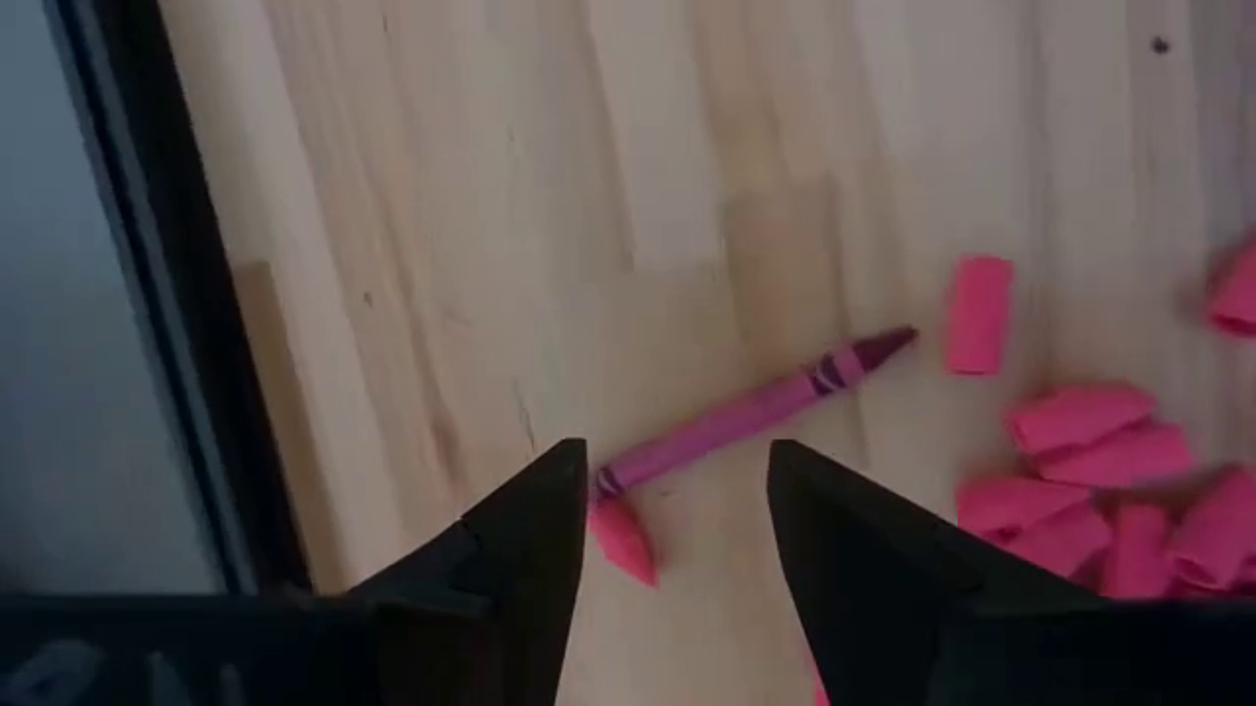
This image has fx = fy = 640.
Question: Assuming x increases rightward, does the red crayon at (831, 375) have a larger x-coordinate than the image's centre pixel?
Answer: yes

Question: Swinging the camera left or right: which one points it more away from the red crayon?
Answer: left

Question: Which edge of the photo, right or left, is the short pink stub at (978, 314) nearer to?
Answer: right

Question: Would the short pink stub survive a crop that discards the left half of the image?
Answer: yes

